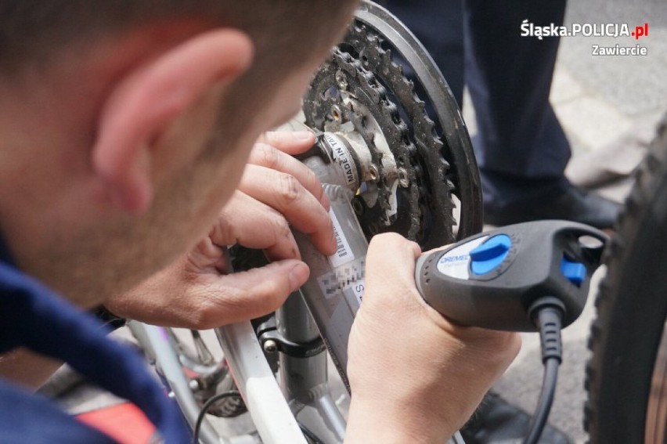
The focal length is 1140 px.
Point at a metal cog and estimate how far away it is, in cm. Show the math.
Location: (349, 106)
Edge pixels: (332, 53), (418, 240)
Span in pixels = sqrt((418 - 332)**2 + (240 - 53)**2) = 206 px
True span ~ 13.5 cm
Distance from the camera = focal length * true span / span in pixels = 1140 * 13.5 / 206 = 74.7 cm
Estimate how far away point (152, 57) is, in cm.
47.4
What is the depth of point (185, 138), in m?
0.50
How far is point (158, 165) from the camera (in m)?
0.50
